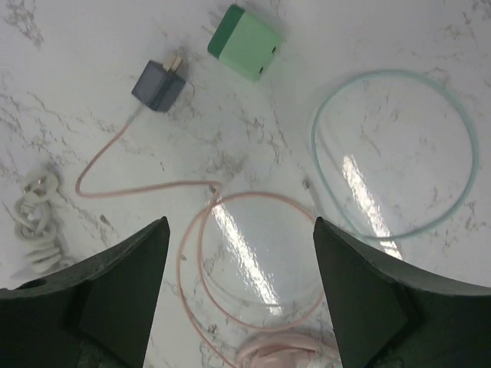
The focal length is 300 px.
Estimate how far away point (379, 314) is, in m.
0.079
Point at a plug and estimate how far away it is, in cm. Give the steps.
Location: (157, 88)
Endpoints: (147, 106), (176, 55)
Span in the image = √((176 − 147)² + (106 − 55)²) = 59 px
True span ≈ 5.3 cm
Depth = focal length × true span ÷ span in the image = 300 × 5.3 ÷ 59 = 26.9 cm
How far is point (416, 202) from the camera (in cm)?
24.8
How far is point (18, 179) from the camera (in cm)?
33.4
